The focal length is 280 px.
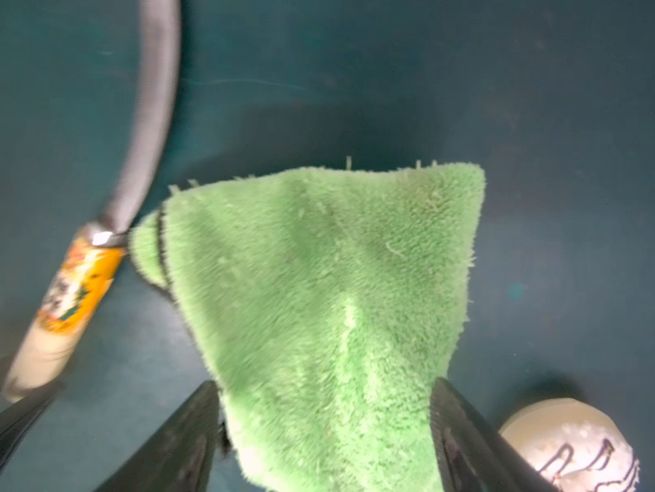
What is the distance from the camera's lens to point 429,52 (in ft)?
0.41

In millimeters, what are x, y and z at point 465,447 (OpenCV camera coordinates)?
(36, 49, 75)

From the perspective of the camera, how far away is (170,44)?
12.6 cm

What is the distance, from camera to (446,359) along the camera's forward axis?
0.12 m

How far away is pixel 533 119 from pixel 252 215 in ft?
0.45

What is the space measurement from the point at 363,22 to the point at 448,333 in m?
0.13

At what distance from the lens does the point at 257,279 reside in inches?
4.55

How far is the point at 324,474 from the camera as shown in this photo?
115 mm

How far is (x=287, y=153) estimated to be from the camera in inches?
5.53

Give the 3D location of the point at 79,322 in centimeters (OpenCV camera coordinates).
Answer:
(-14.7, 4.2, 15.7)

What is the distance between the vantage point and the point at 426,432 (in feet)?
0.36

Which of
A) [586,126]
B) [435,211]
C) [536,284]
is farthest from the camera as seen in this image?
[536,284]

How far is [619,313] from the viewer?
164mm

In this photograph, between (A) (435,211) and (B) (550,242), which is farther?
(B) (550,242)

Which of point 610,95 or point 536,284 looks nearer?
point 610,95

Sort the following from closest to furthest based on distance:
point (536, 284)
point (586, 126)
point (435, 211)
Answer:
1. point (435, 211)
2. point (586, 126)
3. point (536, 284)

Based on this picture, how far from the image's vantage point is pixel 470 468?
0.07 metres

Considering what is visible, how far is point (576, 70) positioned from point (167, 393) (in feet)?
0.96

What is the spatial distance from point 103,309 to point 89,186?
0.07 meters

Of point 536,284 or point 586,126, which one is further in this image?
point 536,284

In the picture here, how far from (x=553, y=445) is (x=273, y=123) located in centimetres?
21.5

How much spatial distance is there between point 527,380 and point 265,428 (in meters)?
0.17

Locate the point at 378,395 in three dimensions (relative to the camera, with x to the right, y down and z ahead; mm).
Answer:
(21, 56, 113)
